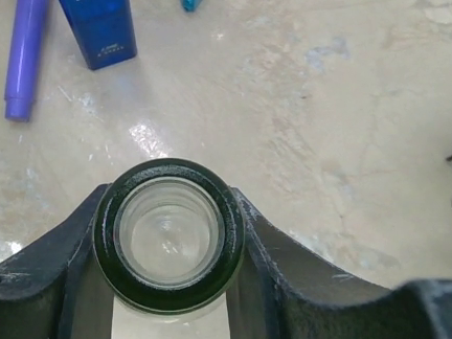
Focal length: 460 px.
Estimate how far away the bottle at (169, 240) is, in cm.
10.4
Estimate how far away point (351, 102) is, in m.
0.522
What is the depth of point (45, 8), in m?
0.527
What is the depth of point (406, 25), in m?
0.546
